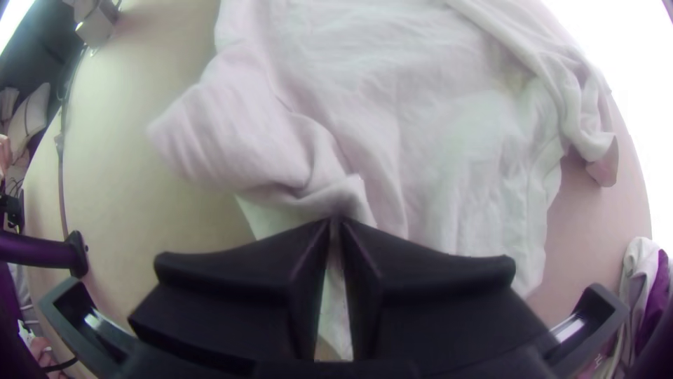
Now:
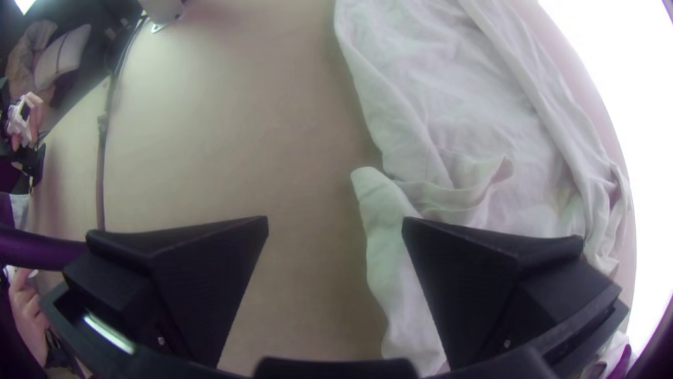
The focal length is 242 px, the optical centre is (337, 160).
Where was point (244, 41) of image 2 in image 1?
[156, 33]
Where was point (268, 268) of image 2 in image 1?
[176, 212]
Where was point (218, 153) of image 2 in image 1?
[136, 123]
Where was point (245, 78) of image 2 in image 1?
[156, 59]
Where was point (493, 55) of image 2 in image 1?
out of view
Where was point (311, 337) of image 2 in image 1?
hidden
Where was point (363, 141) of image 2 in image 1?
hidden
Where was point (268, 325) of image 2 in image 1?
hidden
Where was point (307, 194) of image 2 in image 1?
hidden
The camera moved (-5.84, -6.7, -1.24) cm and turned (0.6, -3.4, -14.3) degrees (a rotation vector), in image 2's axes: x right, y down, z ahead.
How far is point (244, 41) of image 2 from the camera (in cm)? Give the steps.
Match in image 1: (156, 33)
Lens distortion: too large to triangulate
Depth ≈ 21.6 cm
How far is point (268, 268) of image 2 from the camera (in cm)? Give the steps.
Match in image 1: (176, 212)
Lens distortion: too large to triangulate
Depth ≈ 15.4 cm
